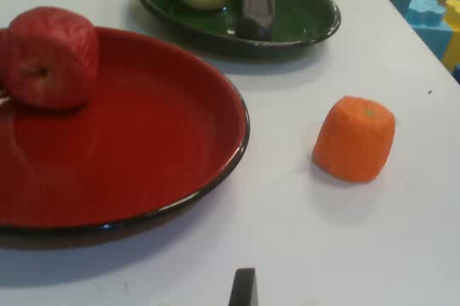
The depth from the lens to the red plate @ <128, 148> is 382 mm.
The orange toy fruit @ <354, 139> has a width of 58 mm.
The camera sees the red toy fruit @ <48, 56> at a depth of 370 mm.
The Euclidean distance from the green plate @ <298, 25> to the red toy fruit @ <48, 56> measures 317 mm.
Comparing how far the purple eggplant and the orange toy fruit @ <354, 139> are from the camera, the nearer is the orange toy fruit.
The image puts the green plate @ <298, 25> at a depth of 605 mm.
